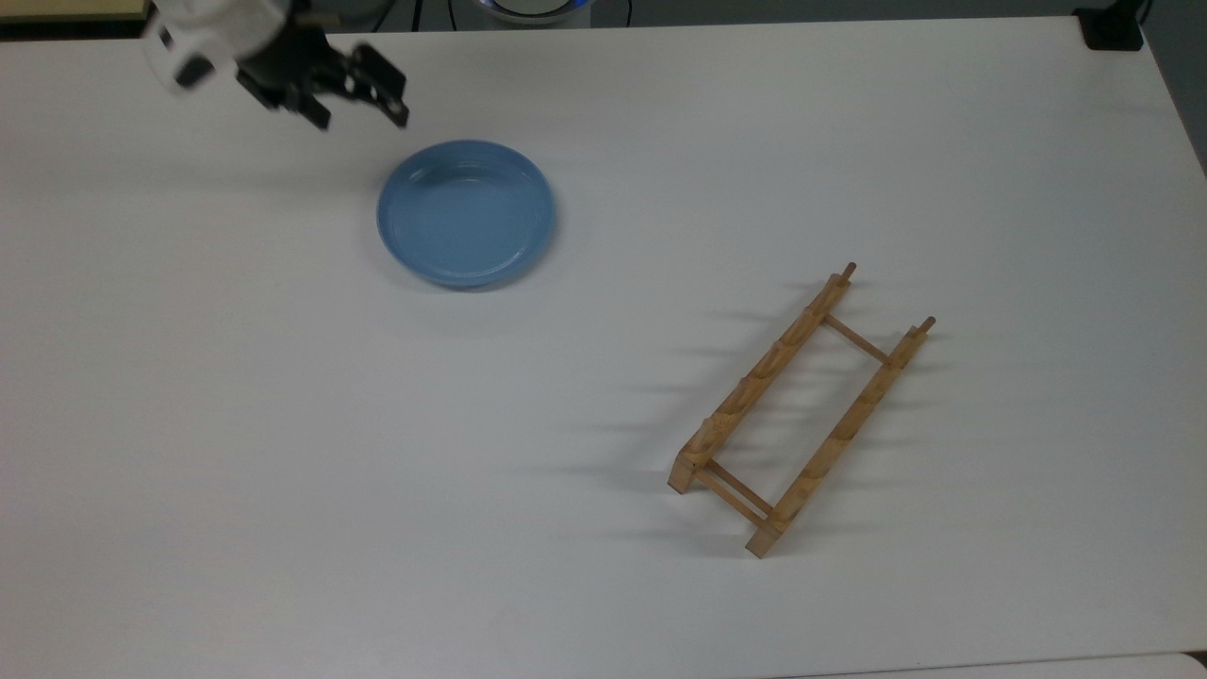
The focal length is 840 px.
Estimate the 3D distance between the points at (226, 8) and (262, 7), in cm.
2.9
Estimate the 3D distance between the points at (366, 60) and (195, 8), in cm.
14.5
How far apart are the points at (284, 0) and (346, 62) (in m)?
0.076
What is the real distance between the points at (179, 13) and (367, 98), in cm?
17.7
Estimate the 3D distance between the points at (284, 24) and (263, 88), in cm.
12.2
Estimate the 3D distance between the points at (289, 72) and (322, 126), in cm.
14.1
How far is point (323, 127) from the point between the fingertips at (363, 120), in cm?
4.4
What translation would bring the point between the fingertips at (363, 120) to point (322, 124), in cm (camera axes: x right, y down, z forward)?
-4.4, 0.2, 0.7
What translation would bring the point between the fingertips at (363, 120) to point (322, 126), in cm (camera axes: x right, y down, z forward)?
-4.4, 0.5, 0.7
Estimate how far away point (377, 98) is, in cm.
77.6
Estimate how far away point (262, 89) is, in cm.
79.1
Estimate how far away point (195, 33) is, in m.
0.642
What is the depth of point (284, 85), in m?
0.722
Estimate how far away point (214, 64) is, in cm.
66.9
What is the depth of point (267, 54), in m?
0.686
